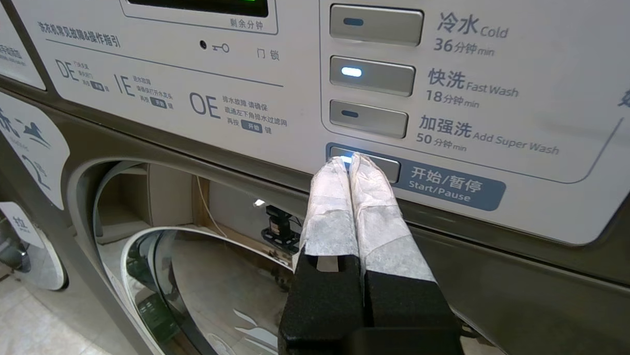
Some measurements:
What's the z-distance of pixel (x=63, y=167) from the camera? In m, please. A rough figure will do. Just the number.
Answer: 0.30
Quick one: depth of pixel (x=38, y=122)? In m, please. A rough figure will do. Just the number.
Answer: 0.27
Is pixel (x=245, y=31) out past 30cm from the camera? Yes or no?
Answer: no
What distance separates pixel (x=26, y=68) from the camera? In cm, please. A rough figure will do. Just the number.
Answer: 22
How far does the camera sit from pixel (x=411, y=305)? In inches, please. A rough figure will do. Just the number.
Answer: 3
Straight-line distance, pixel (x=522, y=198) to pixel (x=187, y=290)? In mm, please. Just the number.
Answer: 467
